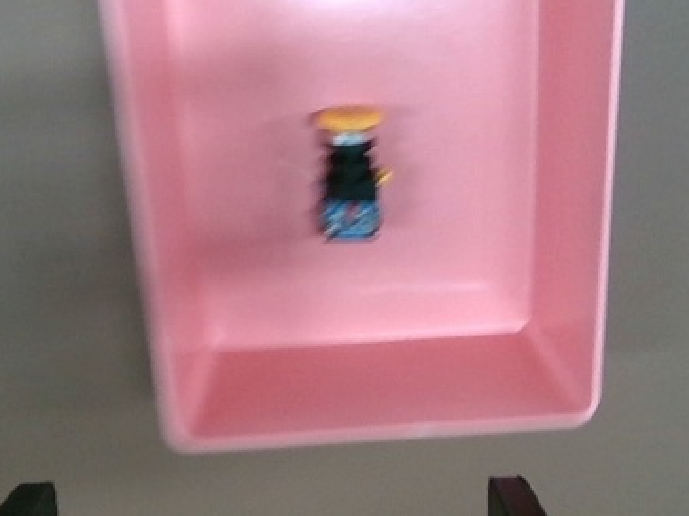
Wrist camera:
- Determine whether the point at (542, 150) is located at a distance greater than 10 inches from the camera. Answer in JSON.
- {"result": true}
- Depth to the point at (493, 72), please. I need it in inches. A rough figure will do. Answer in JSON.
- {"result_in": 18}
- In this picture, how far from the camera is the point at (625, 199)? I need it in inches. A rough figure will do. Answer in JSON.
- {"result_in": 19}
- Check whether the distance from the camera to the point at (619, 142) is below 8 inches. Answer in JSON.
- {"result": false}
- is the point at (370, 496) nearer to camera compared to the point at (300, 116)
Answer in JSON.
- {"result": false}
